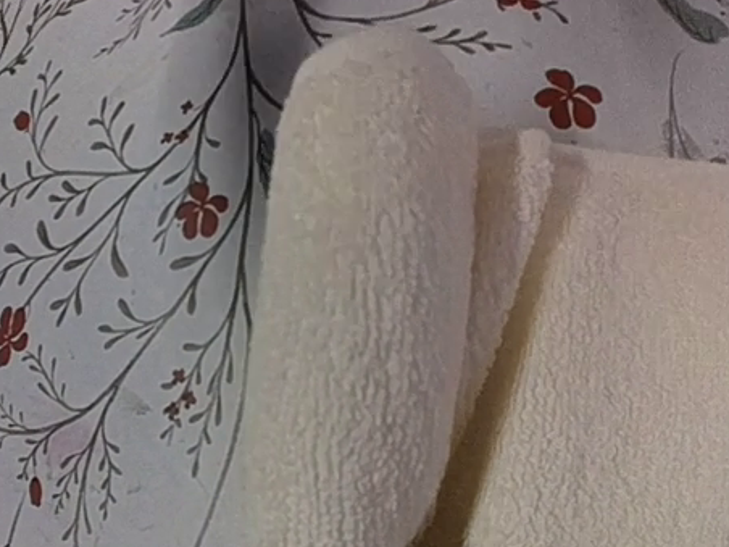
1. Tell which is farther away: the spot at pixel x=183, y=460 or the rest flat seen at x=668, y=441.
the spot at pixel x=183, y=460
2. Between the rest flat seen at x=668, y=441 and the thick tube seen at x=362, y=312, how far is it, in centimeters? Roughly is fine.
7cm
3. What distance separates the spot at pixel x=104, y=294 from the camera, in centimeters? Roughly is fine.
14cm
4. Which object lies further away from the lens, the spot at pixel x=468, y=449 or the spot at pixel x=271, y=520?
the spot at pixel x=468, y=449
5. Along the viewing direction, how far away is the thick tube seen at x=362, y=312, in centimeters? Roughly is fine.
8cm
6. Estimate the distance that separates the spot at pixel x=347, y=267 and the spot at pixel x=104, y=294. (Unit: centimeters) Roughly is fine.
9cm
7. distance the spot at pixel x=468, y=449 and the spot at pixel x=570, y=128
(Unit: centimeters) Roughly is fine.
8cm
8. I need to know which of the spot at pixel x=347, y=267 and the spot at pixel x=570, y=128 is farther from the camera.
the spot at pixel x=570, y=128
